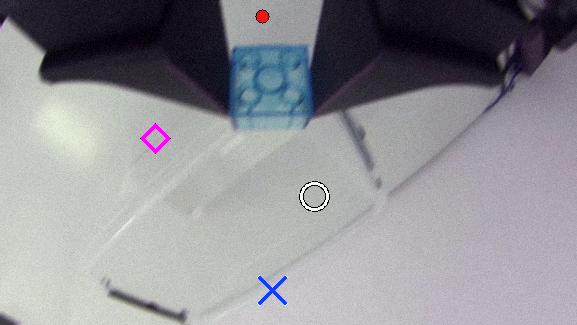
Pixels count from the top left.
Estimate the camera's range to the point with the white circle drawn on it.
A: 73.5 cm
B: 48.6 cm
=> B
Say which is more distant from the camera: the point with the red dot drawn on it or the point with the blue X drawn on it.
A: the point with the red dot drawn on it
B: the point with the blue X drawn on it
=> B
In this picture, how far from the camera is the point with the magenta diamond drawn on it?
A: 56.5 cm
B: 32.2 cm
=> B
